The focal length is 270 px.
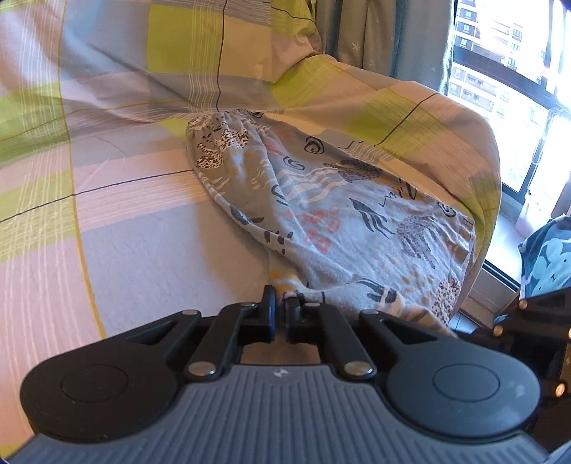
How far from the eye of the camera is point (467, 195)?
40.4 centimetres

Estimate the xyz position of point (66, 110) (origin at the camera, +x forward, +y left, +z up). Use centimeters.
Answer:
(29.1, 34.6, 19.0)

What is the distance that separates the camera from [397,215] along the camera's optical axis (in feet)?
0.932

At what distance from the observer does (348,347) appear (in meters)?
0.072

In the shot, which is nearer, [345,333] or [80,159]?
[345,333]

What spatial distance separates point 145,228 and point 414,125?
51.6 cm

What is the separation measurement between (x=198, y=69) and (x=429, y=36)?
57.3 cm

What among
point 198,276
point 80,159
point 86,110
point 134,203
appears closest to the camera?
point 198,276

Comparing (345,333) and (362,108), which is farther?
(362,108)

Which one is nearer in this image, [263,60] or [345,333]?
[345,333]

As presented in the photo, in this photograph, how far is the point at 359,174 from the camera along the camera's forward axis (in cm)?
34.1

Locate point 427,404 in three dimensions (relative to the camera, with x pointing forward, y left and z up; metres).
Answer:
(0.044, -0.033, -0.040)

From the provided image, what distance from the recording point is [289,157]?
34.7 centimetres

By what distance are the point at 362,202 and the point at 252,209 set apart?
0.427 feet

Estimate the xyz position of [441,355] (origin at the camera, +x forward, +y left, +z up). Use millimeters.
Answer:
(61, -47, -37)

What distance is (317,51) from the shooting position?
2.064ft

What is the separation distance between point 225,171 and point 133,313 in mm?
175

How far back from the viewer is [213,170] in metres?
0.276

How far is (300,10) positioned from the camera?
56.3cm

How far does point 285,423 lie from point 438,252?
27.4 centimetres

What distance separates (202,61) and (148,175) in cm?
34.6

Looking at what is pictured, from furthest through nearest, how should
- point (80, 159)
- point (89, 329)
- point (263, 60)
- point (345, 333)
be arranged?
point (263, 60)
point (80, 159)
point (89, 329)
point (345, 333)

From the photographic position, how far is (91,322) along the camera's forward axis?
0.400 ft
